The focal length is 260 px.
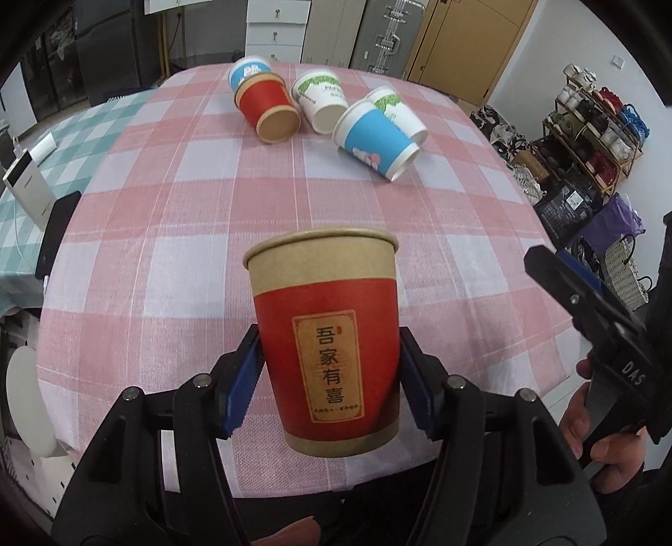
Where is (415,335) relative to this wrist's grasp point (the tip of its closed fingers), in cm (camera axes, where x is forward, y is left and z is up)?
(9.5, -8.0, -3.0)

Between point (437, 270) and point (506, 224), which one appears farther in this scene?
point (506, 224)

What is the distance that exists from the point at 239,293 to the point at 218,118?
301mm

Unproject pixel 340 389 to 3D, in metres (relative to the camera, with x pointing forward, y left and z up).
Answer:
(0.086, -0.004, -0.045)

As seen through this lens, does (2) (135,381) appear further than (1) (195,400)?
Yes

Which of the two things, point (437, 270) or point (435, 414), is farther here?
point (437, 270)

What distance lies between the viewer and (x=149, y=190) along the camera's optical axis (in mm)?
246

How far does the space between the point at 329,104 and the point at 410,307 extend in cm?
27.9

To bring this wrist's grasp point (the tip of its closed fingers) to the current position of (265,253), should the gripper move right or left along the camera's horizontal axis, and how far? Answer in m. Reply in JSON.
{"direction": "left", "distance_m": 0.024}

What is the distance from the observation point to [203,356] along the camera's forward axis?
18.0 cm

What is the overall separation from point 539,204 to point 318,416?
6.372 feet

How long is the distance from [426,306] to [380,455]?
14.7 centimetres

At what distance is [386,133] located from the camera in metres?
0.28

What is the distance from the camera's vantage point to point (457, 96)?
2361 millimetres

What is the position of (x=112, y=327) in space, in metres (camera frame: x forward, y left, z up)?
(0.168, 0.197, -0.056)

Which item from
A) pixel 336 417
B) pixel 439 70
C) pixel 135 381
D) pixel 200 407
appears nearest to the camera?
pixel 200 407

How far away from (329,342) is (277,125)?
0.30 meters

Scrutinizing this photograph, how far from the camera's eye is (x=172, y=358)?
17.2cm

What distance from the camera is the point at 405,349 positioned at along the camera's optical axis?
100 mm

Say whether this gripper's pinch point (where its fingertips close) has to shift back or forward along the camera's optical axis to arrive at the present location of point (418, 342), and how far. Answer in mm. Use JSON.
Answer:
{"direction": "forward", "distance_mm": 92}

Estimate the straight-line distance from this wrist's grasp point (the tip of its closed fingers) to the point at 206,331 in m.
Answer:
0.12

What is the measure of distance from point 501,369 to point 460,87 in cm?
331.2

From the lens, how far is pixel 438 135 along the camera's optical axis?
43.3 cm

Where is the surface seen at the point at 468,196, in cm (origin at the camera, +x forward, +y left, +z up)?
(35.1, -21.6, 10.8)

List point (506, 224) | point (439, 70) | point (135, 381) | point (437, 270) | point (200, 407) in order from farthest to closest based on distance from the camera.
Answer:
1. point (439, 70)
2. point (506, 224)
3. point (437, 270)
4. point (135, 381)
5. point (200, 407)

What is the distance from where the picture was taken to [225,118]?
33.7cm

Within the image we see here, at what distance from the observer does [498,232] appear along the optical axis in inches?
12.84
